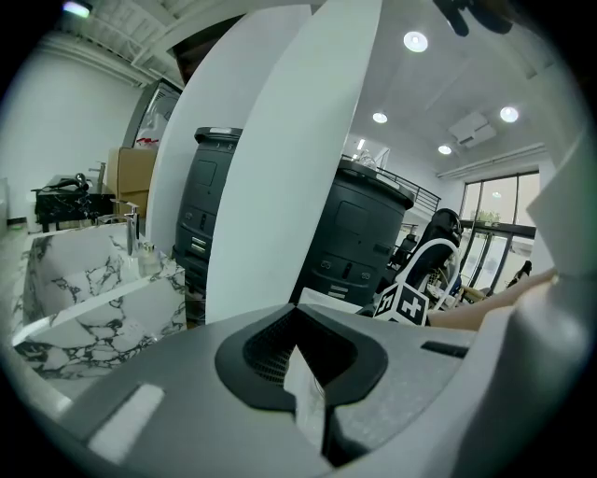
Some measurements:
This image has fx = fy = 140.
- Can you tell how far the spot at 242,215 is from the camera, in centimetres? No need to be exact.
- I'd say 28 centimetres.
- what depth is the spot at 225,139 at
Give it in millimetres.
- About 582 millimetres from the camera.
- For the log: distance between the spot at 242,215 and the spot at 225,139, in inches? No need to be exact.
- Roughly 23 inches in a straight line.
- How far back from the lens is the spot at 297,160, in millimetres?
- It's roughly 241 millimetres from the lens.
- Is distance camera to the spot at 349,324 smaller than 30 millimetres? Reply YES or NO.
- NO
